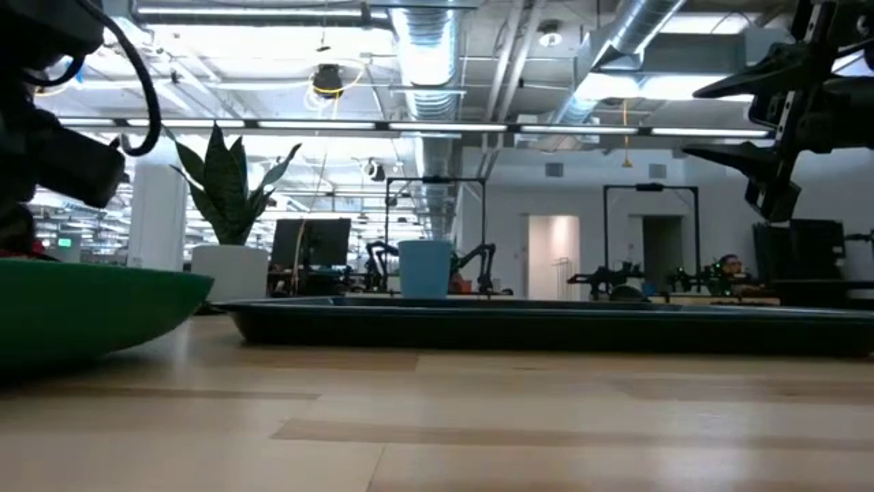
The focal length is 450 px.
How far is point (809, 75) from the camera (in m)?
0.344
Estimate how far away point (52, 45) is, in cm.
28.7
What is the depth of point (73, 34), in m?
0.284
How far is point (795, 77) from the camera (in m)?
0.340
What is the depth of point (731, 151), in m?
0.405
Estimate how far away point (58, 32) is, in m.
0.277
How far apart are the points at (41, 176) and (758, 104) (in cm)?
62.1
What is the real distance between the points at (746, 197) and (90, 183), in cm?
57.1
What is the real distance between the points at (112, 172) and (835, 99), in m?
0.550
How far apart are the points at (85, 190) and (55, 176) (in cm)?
1.9
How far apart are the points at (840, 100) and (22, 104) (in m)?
0.594
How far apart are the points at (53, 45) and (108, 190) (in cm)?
9.9
